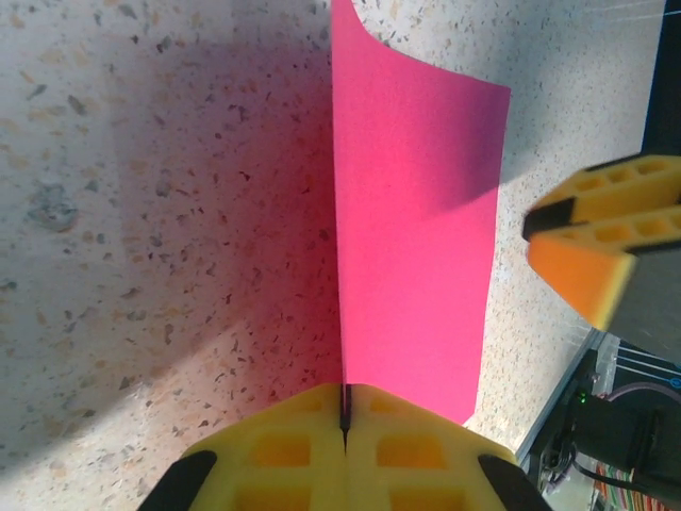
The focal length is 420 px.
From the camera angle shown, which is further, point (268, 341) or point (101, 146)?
point (268, 341)

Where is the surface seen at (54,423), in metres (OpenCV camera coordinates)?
(-0.058, 0.034, 0.083)

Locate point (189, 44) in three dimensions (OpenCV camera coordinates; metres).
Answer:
(-0.033, -0.046, 0.090)

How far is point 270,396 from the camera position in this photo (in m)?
0.13

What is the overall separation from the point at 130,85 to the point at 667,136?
71.3 cm

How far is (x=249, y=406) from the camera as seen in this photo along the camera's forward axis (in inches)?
4.77

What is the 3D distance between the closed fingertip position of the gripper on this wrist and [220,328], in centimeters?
3.9

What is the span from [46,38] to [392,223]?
0.11m

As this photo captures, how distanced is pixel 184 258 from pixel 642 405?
50.1cm

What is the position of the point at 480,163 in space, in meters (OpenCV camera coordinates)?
(0.068, -0.045, 0.201)

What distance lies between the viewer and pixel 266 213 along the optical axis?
0.11 m

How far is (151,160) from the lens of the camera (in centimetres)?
8.8

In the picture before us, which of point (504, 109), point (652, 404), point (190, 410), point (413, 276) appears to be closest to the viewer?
point (190, 410)

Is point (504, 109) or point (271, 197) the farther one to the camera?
point (504, 109)

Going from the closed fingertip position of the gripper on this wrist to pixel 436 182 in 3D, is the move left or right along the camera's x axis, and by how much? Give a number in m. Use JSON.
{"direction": "right", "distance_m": 0.039}

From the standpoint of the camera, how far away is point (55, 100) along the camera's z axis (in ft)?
0.24

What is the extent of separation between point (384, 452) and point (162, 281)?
6.1 centimetres

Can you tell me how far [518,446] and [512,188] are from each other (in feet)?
0.79

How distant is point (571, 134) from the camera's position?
0.999ft

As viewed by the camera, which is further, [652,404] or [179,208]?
[652,404]

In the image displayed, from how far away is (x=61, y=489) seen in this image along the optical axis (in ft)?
0.28

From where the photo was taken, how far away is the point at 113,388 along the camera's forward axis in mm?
91

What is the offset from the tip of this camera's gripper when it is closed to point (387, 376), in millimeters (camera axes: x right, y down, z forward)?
(18, 16, 77)

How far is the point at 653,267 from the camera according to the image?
5.39 inches

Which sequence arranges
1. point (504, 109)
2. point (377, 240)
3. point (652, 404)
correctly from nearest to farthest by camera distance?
point (377, 240) < point (504, 109) < point (652, 404)

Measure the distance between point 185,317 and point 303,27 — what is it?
82 mm

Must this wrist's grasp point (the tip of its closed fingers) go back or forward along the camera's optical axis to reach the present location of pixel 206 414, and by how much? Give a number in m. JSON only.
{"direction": "forward", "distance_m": 0.017}
